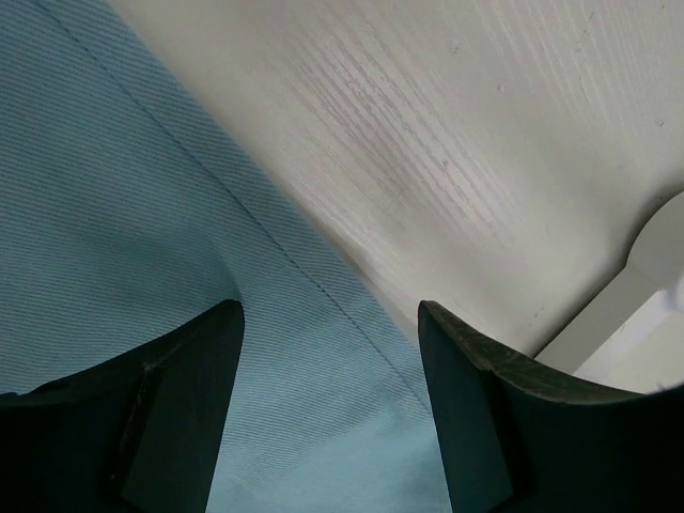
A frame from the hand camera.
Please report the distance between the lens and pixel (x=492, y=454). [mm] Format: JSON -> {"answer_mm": 74}
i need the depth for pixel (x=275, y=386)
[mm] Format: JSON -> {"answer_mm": 173}
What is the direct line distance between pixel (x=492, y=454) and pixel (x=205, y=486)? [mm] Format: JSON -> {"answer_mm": 77}
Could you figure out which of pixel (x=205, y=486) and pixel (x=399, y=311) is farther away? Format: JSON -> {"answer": "pixel (x=399, y=311)"}
